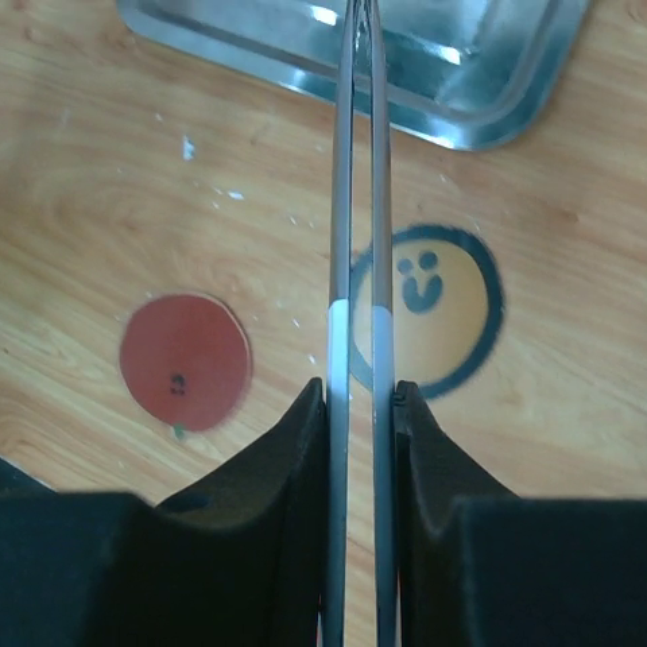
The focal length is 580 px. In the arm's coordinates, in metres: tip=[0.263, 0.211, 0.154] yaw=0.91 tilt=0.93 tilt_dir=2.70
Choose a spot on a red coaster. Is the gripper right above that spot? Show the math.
Red coaster: pixel (183, 353)
Where the gripper would land: (458, 369)
Gap right in the picture: about -0.158 m
Gap up in the picture: about 0.005 m
Picture right, in the arm's axes = (cos(yaw), sin(yaw)) = (cos(0.91), sin(0.91)) = (0.614, 0.790)
Picture up, in the arm's axes = (-sin(yaw), cos(yaw)) = (-0.790, 0.614)
Move = gap right * picture right + gap up * picture up = -0.158 * (0.614, 0.790) + 0.005 * (-0.790, 0.614) = (-0.101, -0.122) m
Goal = tip + move = (0.263, 0.211) + (-0.101, -0.122) = (0.162, 0.089) m
Length of the move = sqrt((-0.101)^2 + (-0.122)^2) = 0.158 m
Lined up (within 0.02 m)? 0.158 >= 0.02, so no
